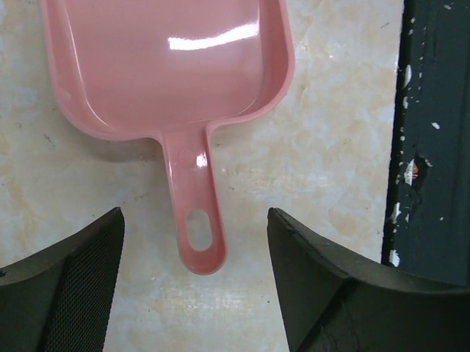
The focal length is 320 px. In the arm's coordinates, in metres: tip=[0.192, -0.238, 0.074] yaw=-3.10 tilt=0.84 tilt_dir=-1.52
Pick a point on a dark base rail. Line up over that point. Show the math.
Dark base rail: at (445, 147)
Spot straight below the gripper: (196, 206)
Error right in the picture ≈ 0.170 m
Error up in the picture ≈ 0.037 m
Picture right, in the arm's axes = (cos(yaw), sin(yaw)) = (cos(-3.10), sin(-3.10)) = (-0.999, -0.042)
Picture up, in the arm's axes = (-sin(yaw), cos(yaw)) = (0.042, -0.999)
Move = error right × picture right + error up × picture up = 0.170 × (-0.999, -0.042) + 0.037 × (0.042, -0.999) = (-0.168, -0.044) m
New position = tip + move = (0.192, -0.238) + (-0.168, -0.044) = (0.024, -0.282) m
Length of the move = √((-0.168)² + (-0.044)²) = 0.174 m
Lined up to begin with (within 0.02 m)? 0.174 ≥ 0.02, so no
